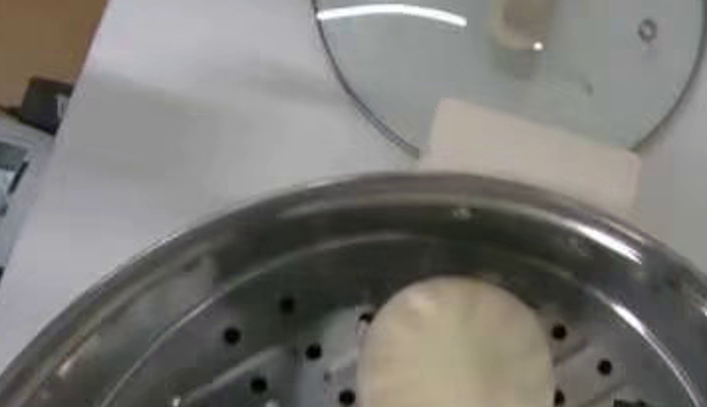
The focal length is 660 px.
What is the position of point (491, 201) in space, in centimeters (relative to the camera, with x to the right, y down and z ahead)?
(4.7, -0.1, 22.0)

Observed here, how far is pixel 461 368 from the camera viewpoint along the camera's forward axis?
230 millimetres

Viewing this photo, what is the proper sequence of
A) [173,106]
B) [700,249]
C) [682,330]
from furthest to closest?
[173,106]
[700,249]
[682,330]

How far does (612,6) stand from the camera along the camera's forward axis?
451 mm

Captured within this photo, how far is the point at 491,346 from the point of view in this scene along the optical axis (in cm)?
23.2

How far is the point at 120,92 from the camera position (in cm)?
47.5

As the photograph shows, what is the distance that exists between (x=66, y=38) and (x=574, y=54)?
1.09 metres

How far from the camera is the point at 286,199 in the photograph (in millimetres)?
250

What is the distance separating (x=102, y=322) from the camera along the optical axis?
0.785ft

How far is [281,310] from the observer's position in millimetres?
268

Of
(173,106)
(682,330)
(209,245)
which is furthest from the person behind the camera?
(173,106)

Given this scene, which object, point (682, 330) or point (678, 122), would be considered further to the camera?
point (678, 122)

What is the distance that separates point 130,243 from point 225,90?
119 mm

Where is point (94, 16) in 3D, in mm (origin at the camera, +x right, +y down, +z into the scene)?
(-462, -333, 1311)

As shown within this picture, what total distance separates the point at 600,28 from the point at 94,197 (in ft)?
1.18

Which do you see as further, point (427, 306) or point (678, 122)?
point (678, 122)

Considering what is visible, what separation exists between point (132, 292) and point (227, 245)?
39 millimetres

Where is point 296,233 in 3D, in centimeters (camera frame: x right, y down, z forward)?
(-2.2, 1.3, 27.1)

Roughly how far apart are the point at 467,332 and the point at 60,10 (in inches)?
50.30

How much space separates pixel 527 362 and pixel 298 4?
33.2 centimetres

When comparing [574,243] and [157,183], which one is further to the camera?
[157,183]

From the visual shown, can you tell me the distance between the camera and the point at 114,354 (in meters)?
0.25

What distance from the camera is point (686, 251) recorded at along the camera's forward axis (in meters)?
0.41
